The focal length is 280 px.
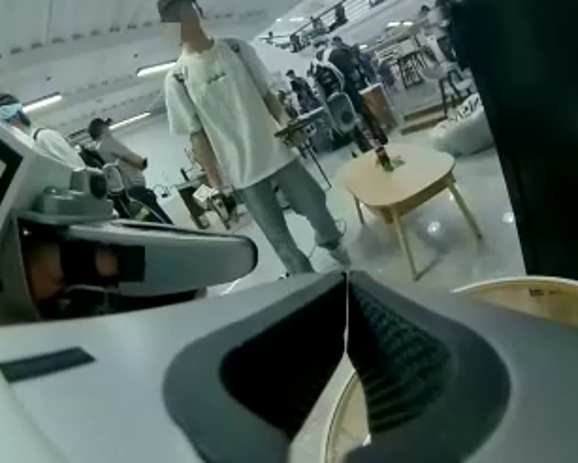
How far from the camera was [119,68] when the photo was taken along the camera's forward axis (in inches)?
160.85

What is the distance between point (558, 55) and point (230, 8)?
4583mm

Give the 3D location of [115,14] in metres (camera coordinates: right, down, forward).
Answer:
(-2.161, -2.275, 2.520)

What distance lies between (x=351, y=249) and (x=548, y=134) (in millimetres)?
1488

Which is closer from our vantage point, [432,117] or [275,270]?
[275,270]

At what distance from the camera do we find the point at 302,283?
0.105 meters

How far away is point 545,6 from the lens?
0.350m

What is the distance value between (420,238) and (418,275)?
1.063ft

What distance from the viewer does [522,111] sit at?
1.779 ft

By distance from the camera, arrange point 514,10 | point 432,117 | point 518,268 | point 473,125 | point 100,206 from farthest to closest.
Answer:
point 432,117
point 473,125
point 518,268
point 514,10
point 100,206

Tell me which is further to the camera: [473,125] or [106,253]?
[473,125]

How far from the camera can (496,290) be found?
0.574 metres

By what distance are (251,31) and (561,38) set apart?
5004mm

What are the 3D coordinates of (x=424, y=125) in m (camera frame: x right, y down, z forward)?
(1.645, -1.245, 3.039)

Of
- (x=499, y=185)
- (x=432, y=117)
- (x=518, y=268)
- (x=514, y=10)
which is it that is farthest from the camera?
(x=432, y=117)

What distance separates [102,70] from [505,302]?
5.503m

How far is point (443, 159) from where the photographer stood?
4.028 feet

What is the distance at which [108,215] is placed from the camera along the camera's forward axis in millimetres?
208

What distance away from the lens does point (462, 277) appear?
3.934ft

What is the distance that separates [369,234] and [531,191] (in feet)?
4.350

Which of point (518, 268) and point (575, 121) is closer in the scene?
point (575, 121)

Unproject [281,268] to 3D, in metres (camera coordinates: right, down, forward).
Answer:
(-0.058, 0.274, 2.227)

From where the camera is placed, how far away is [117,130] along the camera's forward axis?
16.804 feet
